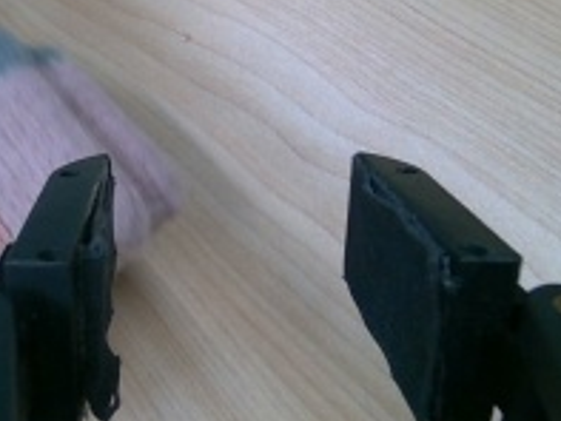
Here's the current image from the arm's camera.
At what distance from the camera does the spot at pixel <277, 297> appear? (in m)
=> 0.194
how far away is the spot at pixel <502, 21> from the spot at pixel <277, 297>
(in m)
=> 0.125
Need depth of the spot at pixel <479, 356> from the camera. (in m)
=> 0.080
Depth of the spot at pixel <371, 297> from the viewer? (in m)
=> 0.098
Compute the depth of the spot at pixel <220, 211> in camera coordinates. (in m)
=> 0.206
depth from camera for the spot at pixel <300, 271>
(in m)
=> 0.196
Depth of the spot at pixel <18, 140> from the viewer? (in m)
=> 0.151
